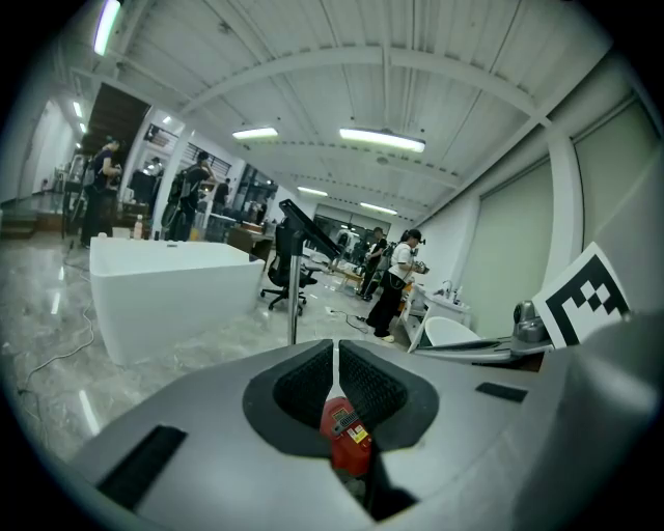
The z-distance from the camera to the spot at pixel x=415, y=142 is 154 centimeters.
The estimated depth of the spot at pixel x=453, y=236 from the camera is 240 centimeters.
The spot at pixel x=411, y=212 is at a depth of 428 centimeters.
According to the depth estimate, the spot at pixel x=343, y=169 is 361 centimeters from the camera.
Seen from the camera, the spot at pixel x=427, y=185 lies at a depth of 290 centimeters.
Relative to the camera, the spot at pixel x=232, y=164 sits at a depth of 409 centimeters.
